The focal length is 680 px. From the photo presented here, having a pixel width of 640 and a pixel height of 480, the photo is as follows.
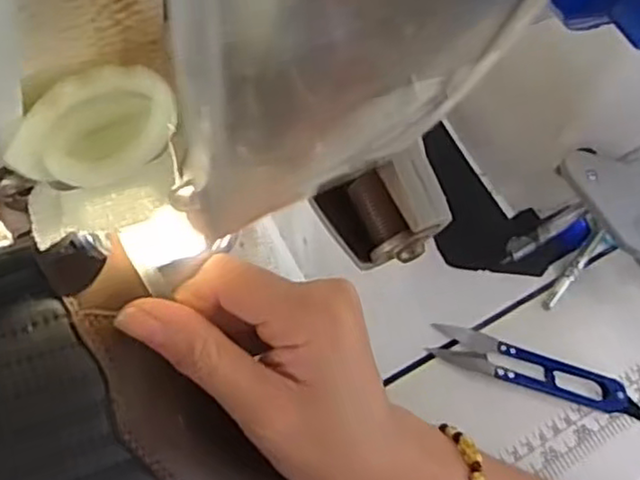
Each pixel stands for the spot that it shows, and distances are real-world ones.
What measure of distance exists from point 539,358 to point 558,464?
61mm

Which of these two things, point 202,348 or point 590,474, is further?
point 590,474

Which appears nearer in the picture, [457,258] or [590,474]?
[590,474]

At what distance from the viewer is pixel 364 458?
251mm

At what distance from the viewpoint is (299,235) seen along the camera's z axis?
448 millimetres

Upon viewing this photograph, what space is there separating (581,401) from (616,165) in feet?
0.479

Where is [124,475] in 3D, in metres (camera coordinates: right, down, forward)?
(-0.063, 0.075, 0.228)

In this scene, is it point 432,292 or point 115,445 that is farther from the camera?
point 432,292

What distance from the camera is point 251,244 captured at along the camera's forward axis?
1.404 ft

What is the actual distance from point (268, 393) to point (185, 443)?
0.121 feet

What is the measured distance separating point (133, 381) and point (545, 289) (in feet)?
1.028

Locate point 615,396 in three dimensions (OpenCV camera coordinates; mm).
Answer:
(179, 93, 429)

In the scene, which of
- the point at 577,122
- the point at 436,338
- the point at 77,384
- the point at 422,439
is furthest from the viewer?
the point at 436,338

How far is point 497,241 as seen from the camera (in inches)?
18.37

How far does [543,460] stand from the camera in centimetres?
41.6

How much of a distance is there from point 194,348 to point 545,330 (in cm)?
29.3

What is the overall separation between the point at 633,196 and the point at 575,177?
0.033 meters

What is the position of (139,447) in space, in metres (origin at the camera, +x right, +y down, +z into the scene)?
(-0.060, 0.067, 0.233)

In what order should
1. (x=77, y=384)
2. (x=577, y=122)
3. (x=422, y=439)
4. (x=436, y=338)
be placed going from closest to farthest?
(x=77, y=384) < (x=422, y=439) < (x=577, y=122) < (x=436, y=338)

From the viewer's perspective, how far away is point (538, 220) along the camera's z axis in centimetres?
48.1

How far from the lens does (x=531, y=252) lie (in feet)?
1.524

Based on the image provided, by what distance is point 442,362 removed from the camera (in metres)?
0.436

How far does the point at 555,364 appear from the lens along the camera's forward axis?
1.443 feet
